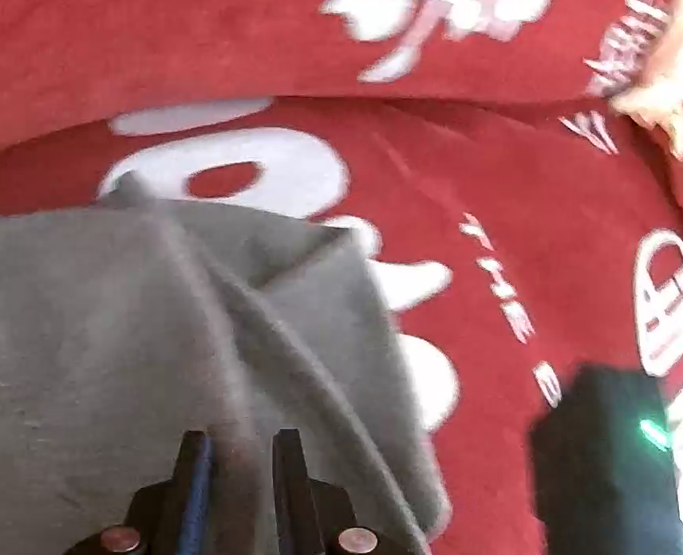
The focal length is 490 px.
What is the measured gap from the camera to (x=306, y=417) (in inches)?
6.14

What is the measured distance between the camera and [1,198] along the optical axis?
197 millimetres

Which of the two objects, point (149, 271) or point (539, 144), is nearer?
point (149, 271)

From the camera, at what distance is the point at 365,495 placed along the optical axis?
15.1cm

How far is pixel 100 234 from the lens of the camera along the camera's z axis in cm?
15.9

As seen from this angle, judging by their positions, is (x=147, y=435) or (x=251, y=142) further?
(x=251, y=142)

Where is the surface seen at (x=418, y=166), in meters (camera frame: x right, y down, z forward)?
(0.057, -0.079, 0.344)

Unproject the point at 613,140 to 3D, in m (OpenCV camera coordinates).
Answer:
(0.325, -0.161, 0.497)

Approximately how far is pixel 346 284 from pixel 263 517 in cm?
8.7

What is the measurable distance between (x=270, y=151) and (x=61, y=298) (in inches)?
6.69

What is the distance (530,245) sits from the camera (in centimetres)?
38.5

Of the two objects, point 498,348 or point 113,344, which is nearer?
point 113,344

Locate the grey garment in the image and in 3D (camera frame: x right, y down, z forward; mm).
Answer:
(51, 364), at (-93, 28, 137)

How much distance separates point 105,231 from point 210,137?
126mm

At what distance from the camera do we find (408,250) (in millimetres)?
304

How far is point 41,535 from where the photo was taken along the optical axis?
0.379ft

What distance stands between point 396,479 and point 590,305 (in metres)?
0.321

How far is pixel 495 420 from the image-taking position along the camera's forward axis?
28.2 cm
